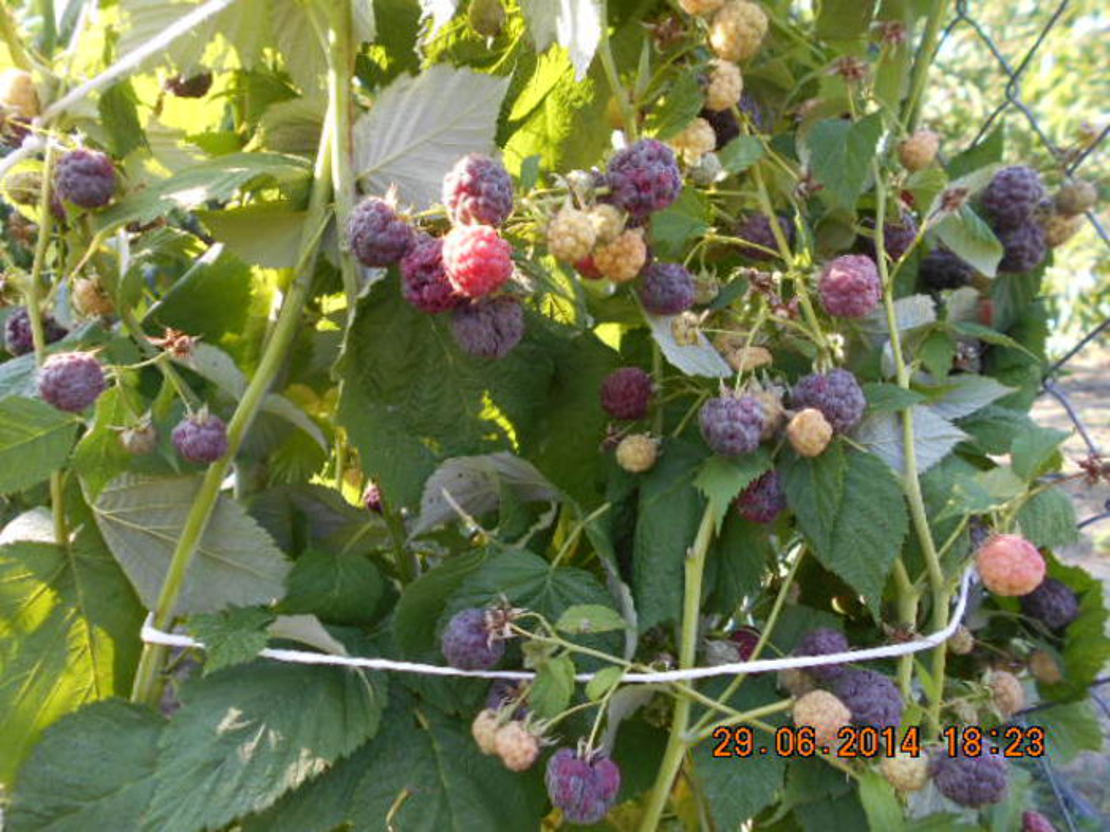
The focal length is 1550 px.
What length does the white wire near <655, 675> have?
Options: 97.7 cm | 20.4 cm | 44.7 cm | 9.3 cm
20.4 cm
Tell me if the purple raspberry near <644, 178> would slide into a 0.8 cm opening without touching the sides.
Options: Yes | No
No
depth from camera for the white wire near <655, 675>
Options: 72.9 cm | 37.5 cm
37.5 cm
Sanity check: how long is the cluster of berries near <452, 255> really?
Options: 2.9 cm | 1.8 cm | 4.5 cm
4.5 cm
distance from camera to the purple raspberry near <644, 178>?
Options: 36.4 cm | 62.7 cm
36.4 cm
